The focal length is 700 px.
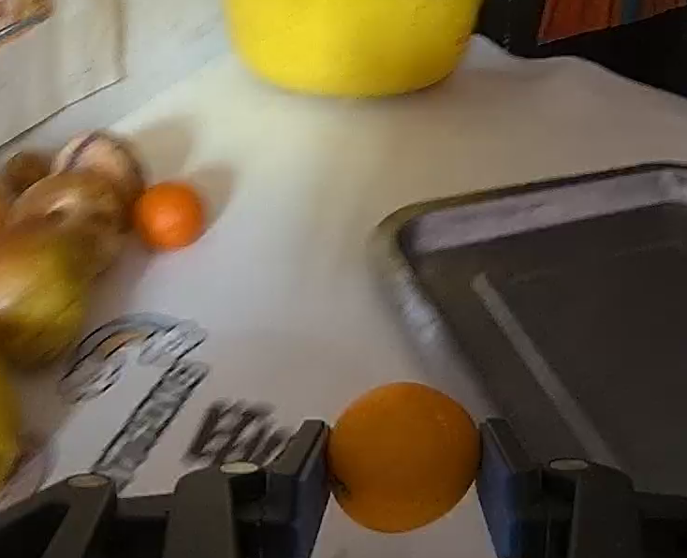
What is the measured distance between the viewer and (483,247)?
1.044 feet

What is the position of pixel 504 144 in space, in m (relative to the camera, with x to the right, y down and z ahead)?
(0.097, -0.081, 0.408)

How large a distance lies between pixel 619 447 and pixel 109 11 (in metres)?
0.370

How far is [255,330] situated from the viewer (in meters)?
0.273

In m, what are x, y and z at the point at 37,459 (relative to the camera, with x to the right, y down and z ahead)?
(-0.106, 0.061, 0.217)

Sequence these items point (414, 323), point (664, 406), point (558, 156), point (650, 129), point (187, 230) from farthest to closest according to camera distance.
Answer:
point (650, 129) > point (558, 156) > point (187, 230) > point (414, 323) > point (664, 406)

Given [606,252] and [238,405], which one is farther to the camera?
[606,252]

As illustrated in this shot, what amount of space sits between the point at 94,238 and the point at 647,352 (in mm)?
228

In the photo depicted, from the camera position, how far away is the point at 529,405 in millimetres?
236

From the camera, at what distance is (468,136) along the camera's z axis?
1.365ft

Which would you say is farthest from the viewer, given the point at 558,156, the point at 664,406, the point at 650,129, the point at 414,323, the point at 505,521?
the point at 650,129

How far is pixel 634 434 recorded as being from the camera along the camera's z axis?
225mm

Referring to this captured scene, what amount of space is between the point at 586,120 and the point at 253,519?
1.369ft

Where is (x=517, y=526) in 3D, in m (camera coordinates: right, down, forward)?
(0.024, 0.036, 0.093)

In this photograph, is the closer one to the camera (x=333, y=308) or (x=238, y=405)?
(x=238, y=405)

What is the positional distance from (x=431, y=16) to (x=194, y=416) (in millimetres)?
284

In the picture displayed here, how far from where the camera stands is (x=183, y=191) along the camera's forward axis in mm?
312

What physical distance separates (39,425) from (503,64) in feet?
1.424

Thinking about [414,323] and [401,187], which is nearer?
[414,323]

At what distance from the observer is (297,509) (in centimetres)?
9.8

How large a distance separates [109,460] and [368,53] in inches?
11.46

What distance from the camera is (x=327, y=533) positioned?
0.200 m

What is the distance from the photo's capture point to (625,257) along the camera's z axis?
0.309 meters
